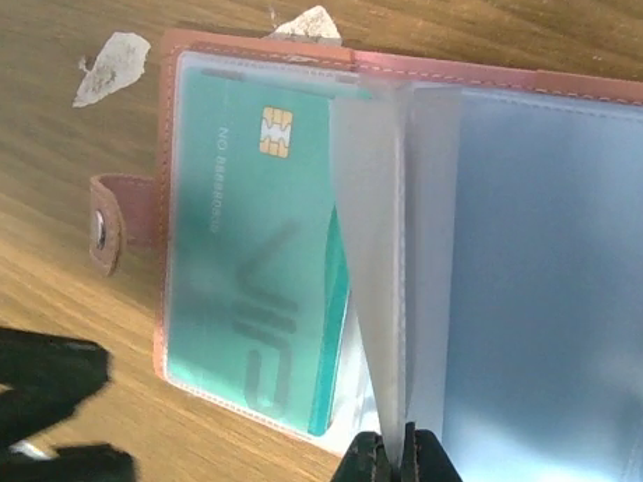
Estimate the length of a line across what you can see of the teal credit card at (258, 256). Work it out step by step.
Physical span ~ 8.5 cm
Edge pixels: (250, 409), (268, 82)
Apparent span = sqrt((268 - 250)**2 + (409 - 82)**2) = 327 px
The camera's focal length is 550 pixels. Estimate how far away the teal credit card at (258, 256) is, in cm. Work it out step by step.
Distance from the camera = focal length * physical span / apparent span = 550 * 8.5 / 327 = 14.3 cm
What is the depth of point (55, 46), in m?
0.171
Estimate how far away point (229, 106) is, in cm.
13.2
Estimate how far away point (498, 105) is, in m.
0.109
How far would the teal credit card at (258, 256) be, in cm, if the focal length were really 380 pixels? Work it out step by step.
Distance from the camera = focal length * physical span / apparent span = 380 * 8.5 / 327 = 9.9 cm
